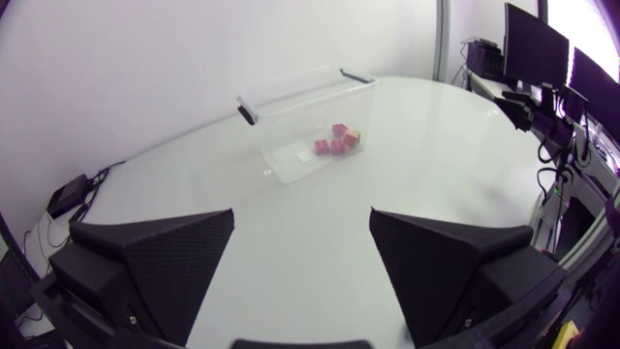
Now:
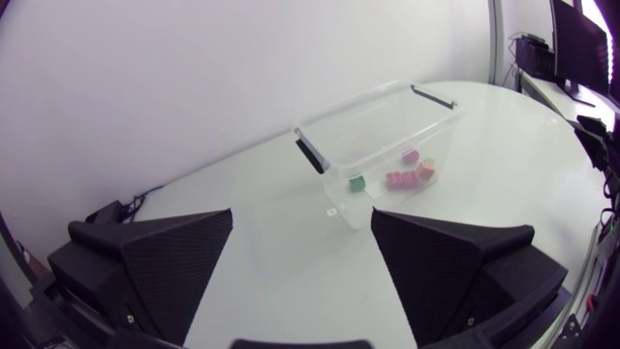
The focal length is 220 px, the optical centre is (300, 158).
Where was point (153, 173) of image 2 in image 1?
[117, 149]
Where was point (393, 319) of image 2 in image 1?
[319, 256]
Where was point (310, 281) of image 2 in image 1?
[246, 225]
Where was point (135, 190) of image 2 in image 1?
[99, 165]
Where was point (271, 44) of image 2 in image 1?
[228, 36]
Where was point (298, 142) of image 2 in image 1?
[240, 108]
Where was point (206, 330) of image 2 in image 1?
hidden
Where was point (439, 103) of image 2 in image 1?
[360, 81]
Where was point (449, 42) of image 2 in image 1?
[395, 41]
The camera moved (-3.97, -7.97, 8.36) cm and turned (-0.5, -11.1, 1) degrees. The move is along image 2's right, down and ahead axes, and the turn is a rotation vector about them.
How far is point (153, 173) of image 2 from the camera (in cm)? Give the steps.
In image 1: (117, 149)
Lens distortion: too large to triangulate
Depth by eye ≈ 63.6 cm
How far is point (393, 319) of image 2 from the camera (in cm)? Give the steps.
In image 1: (319, 256)
Lens distortion: too large to triangulate
Depth by eye ≈ 23.4 cm
